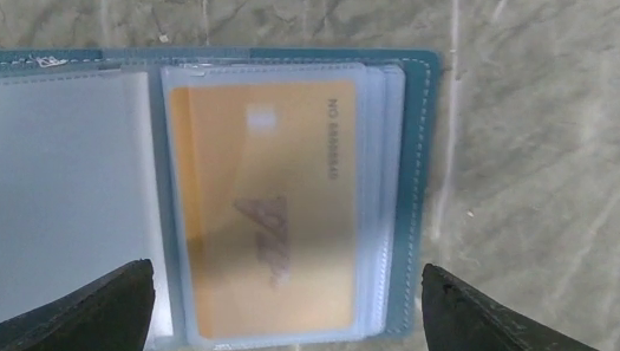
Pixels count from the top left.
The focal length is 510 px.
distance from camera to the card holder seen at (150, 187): 15.5 cm
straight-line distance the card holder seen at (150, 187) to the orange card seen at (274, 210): 3.8 cm
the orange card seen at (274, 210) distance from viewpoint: 16.0 cm
